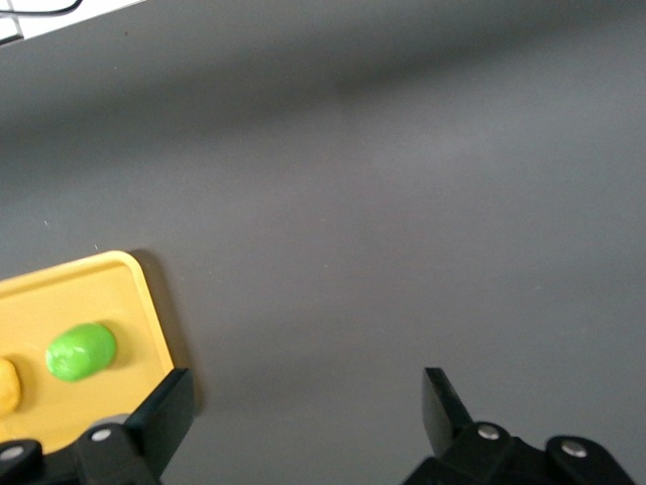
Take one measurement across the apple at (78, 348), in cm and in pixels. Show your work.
Real span ≈ 6.7 cm
Opposite edges: (69, 330), (91, 374)
Span in pixels = √((91 - 69)² + (374 - 330)²) = 49 px
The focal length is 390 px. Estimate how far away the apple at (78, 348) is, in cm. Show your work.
Depth = focal length × real span / span in pixels = 390 × 6.7 / 49 = 53.3 cm
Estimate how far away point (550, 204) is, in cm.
51.6
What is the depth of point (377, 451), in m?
0.571
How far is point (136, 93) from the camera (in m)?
0.529
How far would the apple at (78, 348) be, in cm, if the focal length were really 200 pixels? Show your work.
Depth = focal length × real span / span in pixels = 200 × 6.7 / 49 = 27.3 cm
